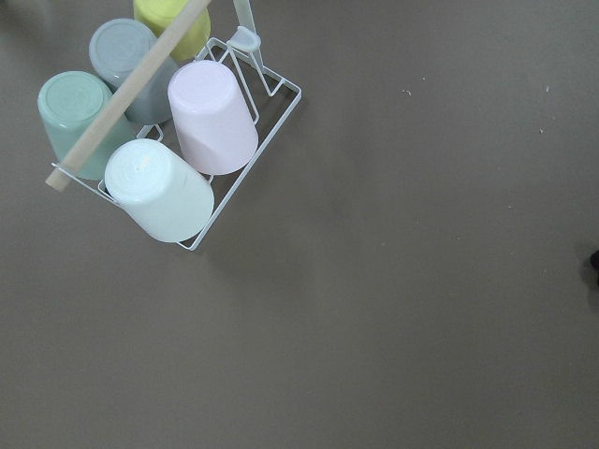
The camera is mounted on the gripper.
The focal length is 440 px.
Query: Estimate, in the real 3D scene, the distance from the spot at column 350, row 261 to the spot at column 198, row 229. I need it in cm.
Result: 17.0 centimeters
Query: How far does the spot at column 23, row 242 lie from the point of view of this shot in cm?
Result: 49.1 centimeters
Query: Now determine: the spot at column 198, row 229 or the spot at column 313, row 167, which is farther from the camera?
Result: the spot at column 313, row 167
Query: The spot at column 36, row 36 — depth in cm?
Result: 54.3 centimeters
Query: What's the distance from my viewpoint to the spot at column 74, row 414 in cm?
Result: 45.5 centimeters
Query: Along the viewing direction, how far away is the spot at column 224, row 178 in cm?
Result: 50.1 centimeters
